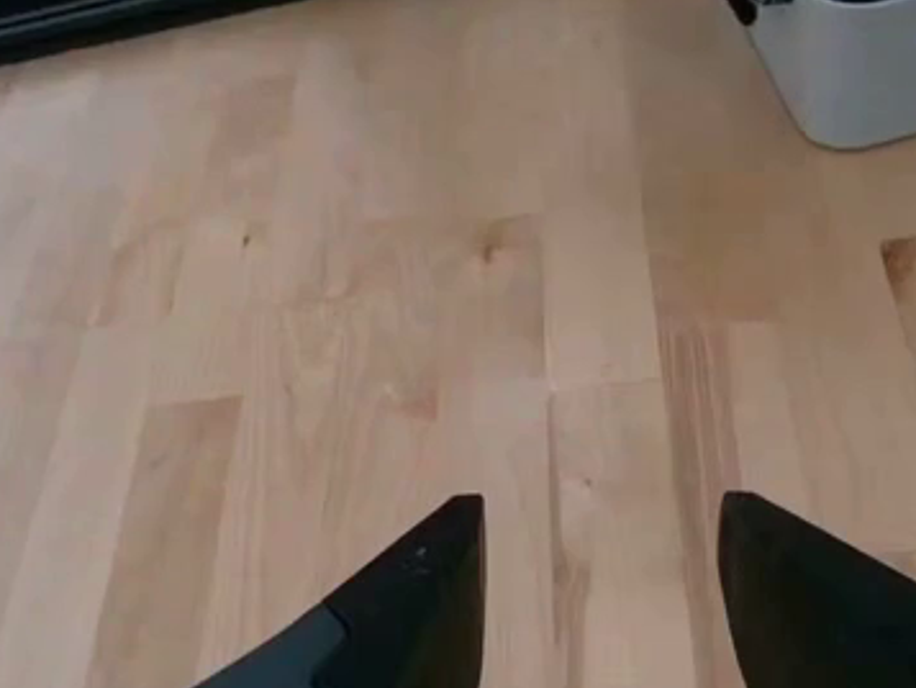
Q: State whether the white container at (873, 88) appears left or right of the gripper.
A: Right
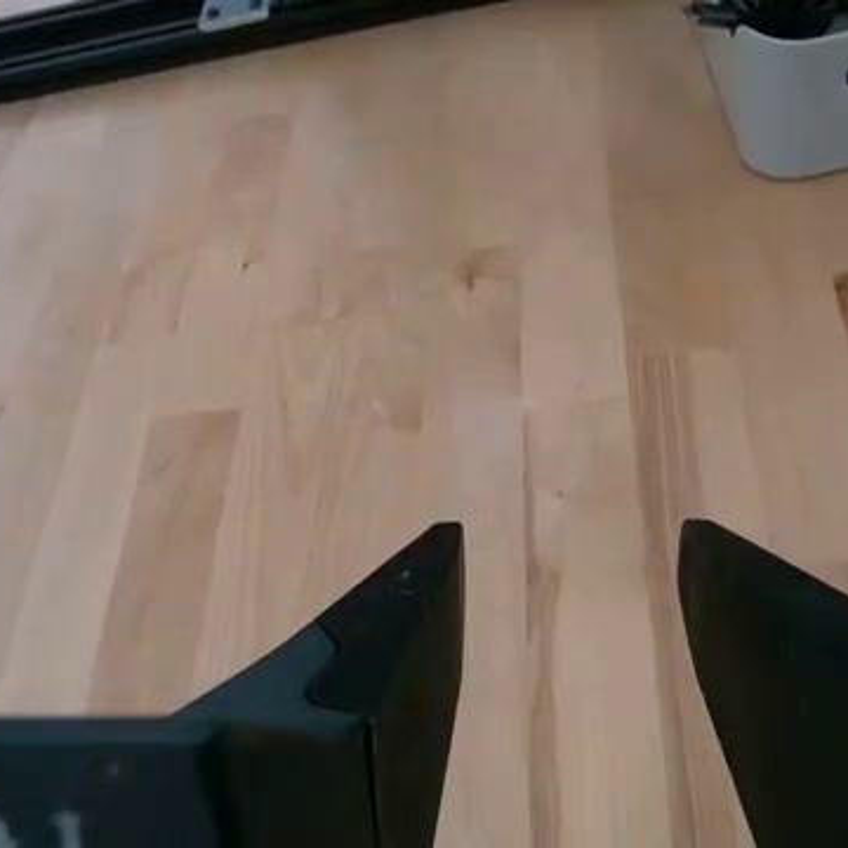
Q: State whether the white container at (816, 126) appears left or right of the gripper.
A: Right
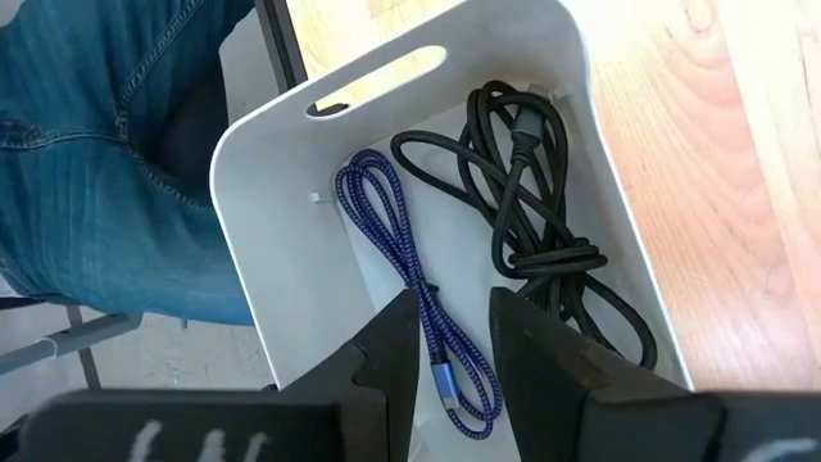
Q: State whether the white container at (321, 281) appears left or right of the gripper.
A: Left
